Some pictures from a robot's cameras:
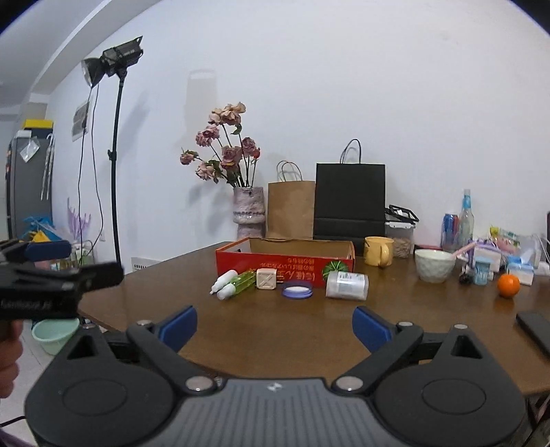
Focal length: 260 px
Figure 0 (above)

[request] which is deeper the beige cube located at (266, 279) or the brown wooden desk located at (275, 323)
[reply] the beige cube
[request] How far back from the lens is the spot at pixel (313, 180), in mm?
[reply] around 980 mm
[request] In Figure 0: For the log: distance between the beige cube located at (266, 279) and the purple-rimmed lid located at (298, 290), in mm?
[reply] around 73 mm
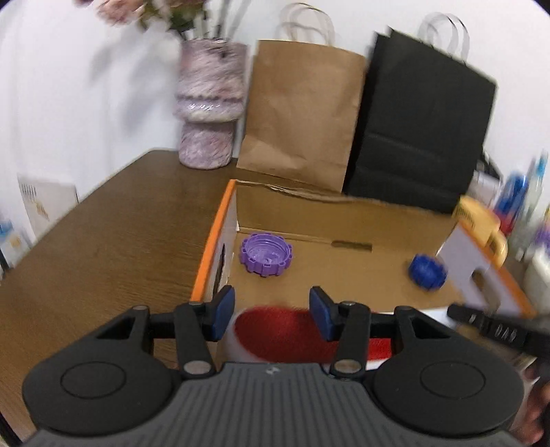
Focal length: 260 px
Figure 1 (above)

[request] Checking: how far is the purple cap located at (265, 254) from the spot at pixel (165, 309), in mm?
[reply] around 111 mm
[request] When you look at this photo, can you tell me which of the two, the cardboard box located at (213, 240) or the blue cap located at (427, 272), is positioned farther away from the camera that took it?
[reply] the blue cap
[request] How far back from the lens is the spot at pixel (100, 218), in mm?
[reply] around 291 mm
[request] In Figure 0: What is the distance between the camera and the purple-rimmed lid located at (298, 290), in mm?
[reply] around 514 mm
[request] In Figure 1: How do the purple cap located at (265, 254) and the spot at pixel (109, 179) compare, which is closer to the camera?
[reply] the purple cap located at (265, 254)
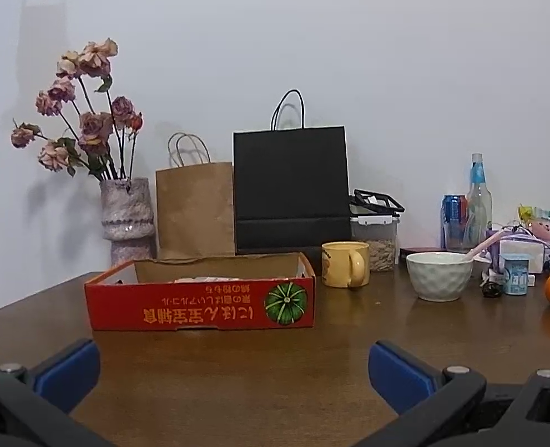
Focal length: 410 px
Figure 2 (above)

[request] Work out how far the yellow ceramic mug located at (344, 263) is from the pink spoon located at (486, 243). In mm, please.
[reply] around 265 mm
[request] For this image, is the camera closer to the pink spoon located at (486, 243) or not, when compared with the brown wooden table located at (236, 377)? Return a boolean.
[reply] false
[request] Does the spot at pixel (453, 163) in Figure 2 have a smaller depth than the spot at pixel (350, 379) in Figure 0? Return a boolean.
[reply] false
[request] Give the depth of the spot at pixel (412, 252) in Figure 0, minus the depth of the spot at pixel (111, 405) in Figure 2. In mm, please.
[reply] 527 mm
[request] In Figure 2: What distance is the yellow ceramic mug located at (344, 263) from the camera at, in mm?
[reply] around 757 mm
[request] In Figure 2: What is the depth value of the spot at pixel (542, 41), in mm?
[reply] around 896 mm
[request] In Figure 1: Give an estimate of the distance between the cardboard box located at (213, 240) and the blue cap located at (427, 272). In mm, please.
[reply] around 250 mm
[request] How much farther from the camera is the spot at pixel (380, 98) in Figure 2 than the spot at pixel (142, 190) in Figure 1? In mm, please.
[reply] 596 mm
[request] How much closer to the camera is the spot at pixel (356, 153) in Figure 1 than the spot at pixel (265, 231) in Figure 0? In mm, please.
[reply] 650 mm
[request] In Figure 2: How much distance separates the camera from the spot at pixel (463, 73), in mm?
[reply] around 932 mm
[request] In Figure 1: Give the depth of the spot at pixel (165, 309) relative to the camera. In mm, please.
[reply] around 207 mm
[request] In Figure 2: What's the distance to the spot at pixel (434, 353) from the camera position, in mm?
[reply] around 425 mm
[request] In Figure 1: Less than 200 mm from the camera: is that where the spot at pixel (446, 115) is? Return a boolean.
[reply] false
